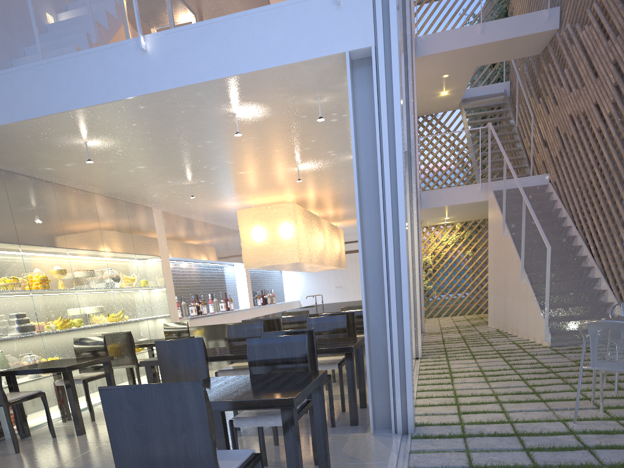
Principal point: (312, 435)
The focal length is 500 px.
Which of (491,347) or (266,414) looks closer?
(266,414)

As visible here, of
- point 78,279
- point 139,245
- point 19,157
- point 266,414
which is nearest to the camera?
point 266,414

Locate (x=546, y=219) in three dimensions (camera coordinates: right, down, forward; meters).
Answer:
(2.06, -1.90, 4.39)

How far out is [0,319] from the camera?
2345mm

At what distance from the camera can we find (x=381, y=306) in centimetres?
180

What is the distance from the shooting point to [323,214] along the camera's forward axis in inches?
189

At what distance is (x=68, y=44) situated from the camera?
8.17ft

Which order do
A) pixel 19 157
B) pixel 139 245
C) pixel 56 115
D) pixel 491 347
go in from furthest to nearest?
pixel 491 347 > pixel 139 245 > pixel 19 157 > pixel 56 115

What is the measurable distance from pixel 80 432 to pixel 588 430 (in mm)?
2085

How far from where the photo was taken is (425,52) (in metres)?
4.72

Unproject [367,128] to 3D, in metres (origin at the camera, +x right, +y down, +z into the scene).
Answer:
(0.18, -1.01, 1.65)

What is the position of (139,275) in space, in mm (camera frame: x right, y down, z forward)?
(-1197, -1112, 3486)

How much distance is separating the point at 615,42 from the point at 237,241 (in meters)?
3.48

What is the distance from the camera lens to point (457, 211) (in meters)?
5.55

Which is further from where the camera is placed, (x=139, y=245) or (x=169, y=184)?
(x=139, y=245)

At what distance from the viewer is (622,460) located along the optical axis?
140 centimetres

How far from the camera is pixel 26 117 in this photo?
1.81m

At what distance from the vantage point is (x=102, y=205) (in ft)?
10.2

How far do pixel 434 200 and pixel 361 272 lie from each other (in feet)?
13.0

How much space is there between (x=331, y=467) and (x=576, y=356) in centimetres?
223

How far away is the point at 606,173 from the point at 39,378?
160 inches

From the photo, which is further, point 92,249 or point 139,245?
point 139,245

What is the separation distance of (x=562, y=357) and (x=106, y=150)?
2714mm
